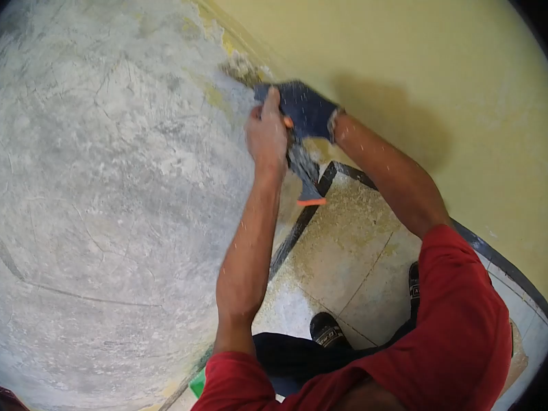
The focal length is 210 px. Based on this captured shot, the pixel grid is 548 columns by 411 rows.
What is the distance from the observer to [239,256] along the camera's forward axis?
0.923 feet

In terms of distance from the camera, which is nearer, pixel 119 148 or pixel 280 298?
pixel 119 148

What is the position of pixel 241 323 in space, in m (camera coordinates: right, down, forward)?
(-0.044, 0.171, 0.266)

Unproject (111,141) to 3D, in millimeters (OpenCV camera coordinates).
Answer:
(-245, -99, 237)

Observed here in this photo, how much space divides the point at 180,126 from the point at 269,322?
2.433 feet

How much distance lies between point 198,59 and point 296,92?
0.583 ft

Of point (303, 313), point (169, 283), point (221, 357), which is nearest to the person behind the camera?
point (221, 357)

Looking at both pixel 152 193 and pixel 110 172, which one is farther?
pixel 152 193

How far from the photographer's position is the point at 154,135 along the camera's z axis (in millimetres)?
287

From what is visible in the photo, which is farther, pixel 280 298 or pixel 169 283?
pixel 280 298

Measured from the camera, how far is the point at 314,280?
0.705m

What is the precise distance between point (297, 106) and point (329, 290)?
605mm

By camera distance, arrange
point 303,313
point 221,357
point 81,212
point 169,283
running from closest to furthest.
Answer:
point 221,357 → point 81,212 → point 169,283 → point 303,313

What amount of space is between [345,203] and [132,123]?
2.242 feet

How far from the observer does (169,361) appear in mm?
576

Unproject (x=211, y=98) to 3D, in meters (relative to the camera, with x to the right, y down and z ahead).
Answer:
(-0.109, -0.191, 0.327)

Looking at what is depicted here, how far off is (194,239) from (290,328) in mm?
514

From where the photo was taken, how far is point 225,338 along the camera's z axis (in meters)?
0.237

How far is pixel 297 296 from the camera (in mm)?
713

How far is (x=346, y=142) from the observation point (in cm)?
27.9

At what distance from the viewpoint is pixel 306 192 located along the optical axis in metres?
0.389

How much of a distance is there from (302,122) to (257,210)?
0.142 metres

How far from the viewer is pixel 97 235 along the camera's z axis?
27.0 centimetres
